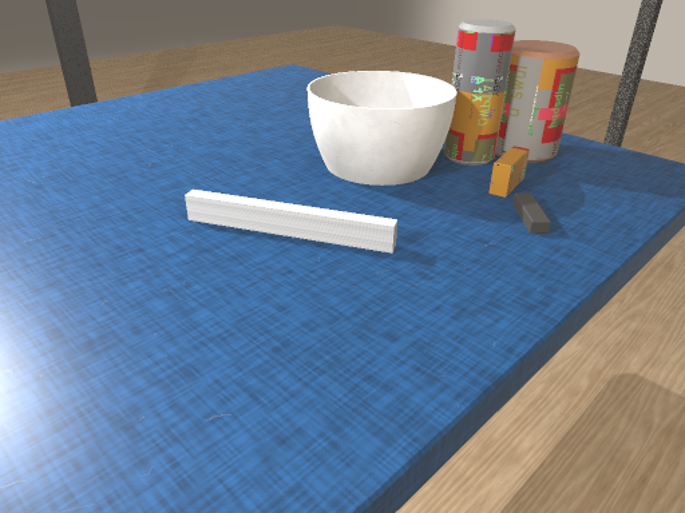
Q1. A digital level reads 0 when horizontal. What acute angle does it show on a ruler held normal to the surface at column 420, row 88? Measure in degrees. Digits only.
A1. 4

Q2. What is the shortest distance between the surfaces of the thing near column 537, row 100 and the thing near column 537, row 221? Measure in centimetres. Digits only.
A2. 10.2

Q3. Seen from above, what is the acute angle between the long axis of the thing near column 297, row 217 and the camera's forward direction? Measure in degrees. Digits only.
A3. 74

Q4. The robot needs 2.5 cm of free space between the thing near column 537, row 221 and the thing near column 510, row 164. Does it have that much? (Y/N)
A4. N.

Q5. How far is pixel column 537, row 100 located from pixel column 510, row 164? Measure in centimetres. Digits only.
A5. 9.9

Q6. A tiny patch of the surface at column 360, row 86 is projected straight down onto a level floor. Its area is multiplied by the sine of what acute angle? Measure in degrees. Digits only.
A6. 5

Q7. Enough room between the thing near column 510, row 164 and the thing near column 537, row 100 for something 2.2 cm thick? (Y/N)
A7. Y.

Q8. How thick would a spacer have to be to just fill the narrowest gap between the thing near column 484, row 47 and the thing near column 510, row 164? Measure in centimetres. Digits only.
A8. 2.9

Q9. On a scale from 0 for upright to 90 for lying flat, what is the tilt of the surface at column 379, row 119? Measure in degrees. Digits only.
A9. 3

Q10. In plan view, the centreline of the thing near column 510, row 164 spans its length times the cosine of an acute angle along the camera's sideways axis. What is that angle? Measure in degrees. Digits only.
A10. 57

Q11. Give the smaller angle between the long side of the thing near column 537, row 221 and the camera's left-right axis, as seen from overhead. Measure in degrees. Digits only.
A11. 90

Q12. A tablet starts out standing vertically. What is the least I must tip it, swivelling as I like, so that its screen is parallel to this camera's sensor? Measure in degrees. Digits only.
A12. 31

